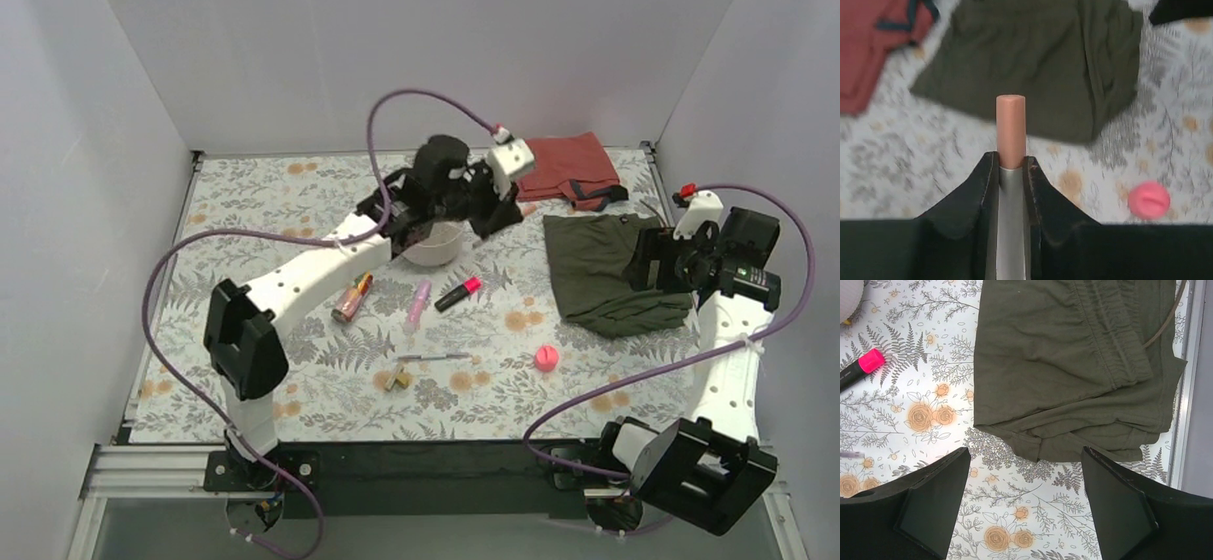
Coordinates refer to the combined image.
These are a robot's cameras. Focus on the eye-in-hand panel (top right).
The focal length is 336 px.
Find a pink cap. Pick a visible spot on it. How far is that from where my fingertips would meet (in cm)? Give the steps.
Where the fingertips would meet: pixel (1010, 162), depth ≈ 14.9 cm
Pink cap: pixel (1149, 200), depth ≈ 38.8 cm
Forward = object depth - fingertip depth = 38.8 - 14.9 = 23.9 cm
Right of the fingertips ≈ 16.0 cm
Down from the fingertips ≈ 7.4 cm
Straight-line distance = √(forward² + right² + down²) = √(23.9² + 16.0² + 7.4²) = 29.7 cm
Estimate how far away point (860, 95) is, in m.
0.47
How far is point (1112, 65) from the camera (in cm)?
47.4
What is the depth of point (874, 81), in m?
0.48
